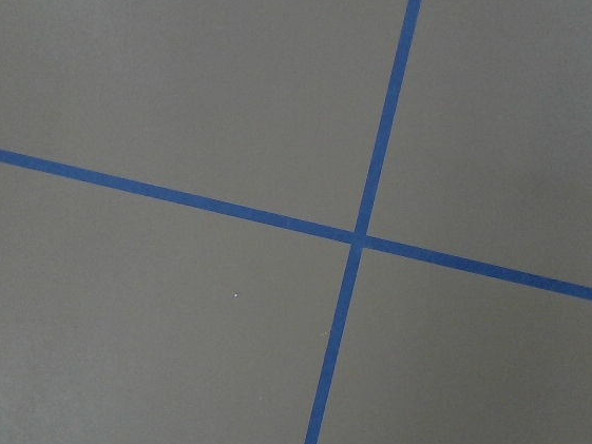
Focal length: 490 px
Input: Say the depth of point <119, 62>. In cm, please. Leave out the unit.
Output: 39.5
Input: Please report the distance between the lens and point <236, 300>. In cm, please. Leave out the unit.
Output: 39.8
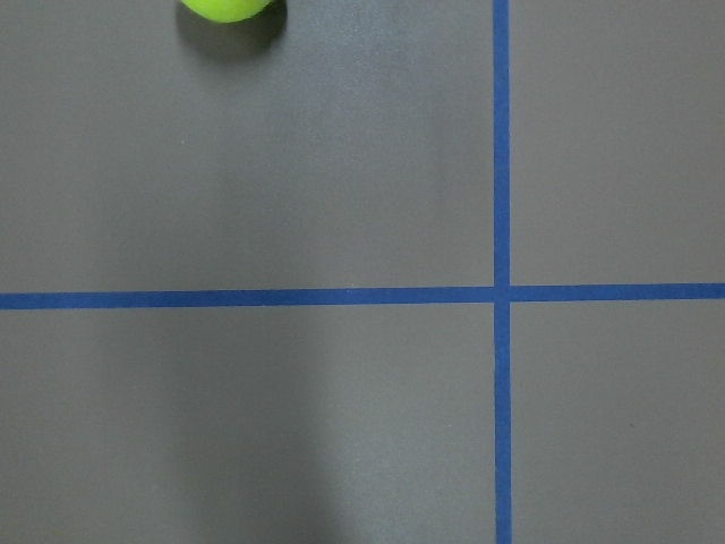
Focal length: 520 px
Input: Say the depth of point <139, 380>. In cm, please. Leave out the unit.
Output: 32.4
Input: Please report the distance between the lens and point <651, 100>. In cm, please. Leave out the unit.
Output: 32.7
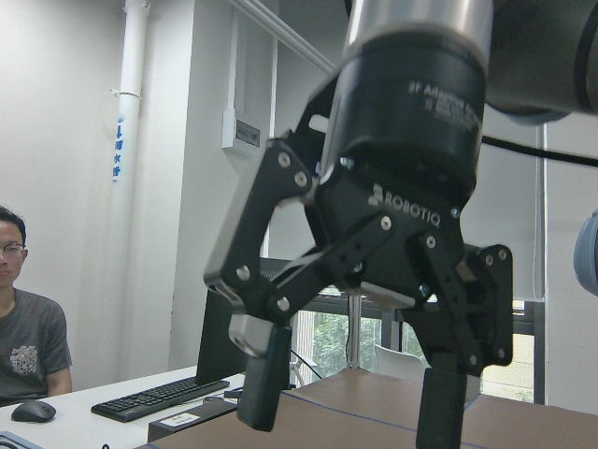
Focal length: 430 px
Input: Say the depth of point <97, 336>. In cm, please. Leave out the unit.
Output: 248.6
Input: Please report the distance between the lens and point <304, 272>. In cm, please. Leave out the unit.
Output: 16.1
